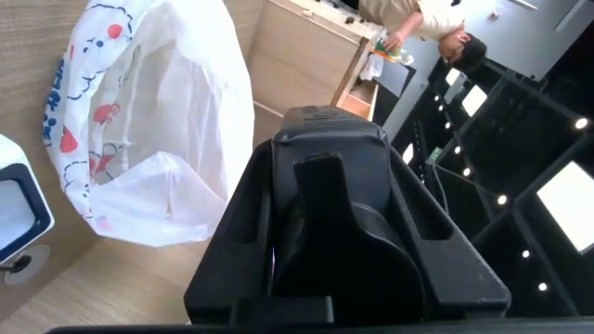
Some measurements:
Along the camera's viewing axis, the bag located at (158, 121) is 19.2 inches out.
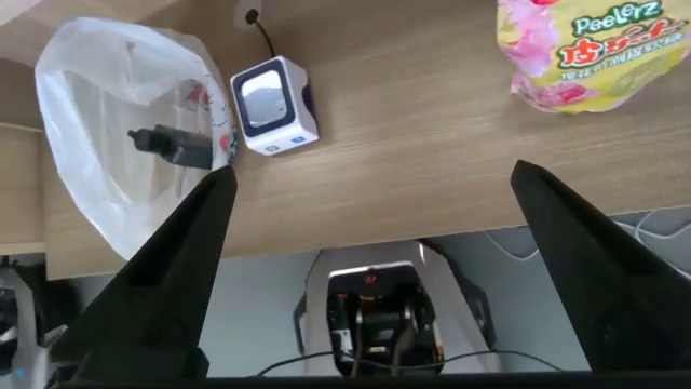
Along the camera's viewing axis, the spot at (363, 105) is 19.3 inches out.
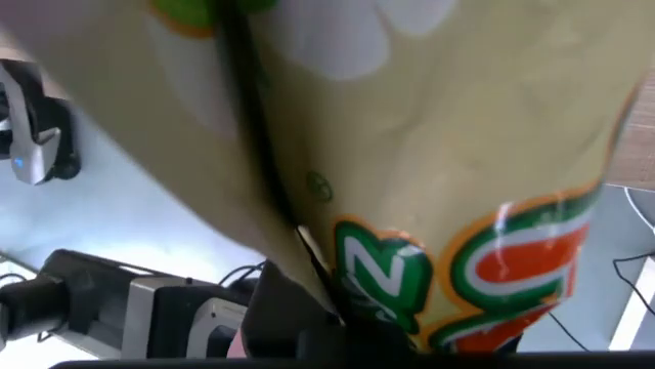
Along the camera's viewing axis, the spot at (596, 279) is 41.3 inches out.
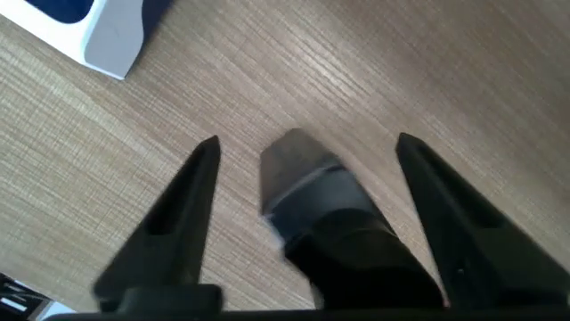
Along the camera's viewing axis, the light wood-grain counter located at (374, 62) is 6.6 inches out.
